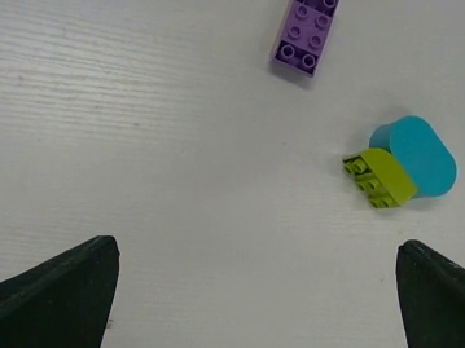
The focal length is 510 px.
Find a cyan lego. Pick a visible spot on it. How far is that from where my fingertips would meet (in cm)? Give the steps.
Where the fingertips would meet: pixel (253, 249), depth ~ 14.9 cm
Cyan lego: pixel (411, 139), depth ~ 35.4 cm
Ahead = object depth - fingertip depth = 35.4 - 14.9 = 20.5 cm
Right of the fingertips ~ 10.3 cm
Down from the fingertips ~ -5.4 cm
Distance = sqrt(ahead**2 + right**2 + down**2) = sqrt(20.5**2 + 10.3**2 + (-5.4)**2) = 23.6 cm
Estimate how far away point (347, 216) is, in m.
0.37
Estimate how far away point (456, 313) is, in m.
0.10
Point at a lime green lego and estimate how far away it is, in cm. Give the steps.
Pixel: (376, 171)
Edges: (361, 153), (401, 204)
Apparent span = sqrt((401 - 361)**2 + (204 - 153)**2) = 65 px
True span ~ 4.5 cm
Depth = focal length * true span / apparent span = 510 * 4.5 / 65 = 35.3 cm
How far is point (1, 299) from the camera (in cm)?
9.5
